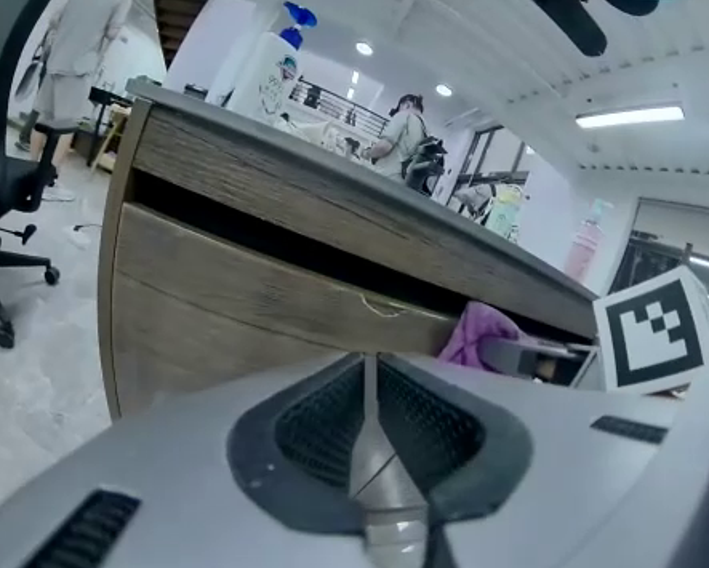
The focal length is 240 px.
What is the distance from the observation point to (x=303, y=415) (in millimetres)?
76

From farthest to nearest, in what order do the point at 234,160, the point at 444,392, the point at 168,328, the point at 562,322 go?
the point at 562,322
the point at 168,328
the point at 234,160
the point at 444,392

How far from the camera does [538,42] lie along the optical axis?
1.18 meters

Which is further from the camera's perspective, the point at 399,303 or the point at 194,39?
the point at 194,39

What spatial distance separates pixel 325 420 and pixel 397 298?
0.489ft

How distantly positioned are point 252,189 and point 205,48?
11.870ft

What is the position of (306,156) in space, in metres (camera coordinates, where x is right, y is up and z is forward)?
(-0.035, 0.089, 0.153)

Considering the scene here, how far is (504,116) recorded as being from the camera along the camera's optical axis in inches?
96.14

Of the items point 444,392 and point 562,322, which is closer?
point 444,392

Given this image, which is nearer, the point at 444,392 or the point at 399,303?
the point at 444,392

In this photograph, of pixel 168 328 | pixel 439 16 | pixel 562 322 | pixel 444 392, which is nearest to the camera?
pixel 444 392

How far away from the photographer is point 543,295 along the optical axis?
0.25m

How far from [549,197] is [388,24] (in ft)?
12.35

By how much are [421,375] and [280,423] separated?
0.05 metres

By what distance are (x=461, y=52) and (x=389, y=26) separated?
878 mm

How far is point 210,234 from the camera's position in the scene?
17.4 centimetres

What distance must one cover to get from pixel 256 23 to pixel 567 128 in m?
4.15

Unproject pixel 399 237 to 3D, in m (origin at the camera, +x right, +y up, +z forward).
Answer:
(0.037, 0.037, 0.193)

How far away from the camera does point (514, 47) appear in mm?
1391

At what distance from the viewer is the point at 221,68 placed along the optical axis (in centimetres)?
182.9

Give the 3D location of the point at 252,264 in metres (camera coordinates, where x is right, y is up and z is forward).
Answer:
(-0.081, 0.014, 0.186)

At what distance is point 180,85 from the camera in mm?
2013

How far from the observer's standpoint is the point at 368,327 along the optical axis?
8.92 inches
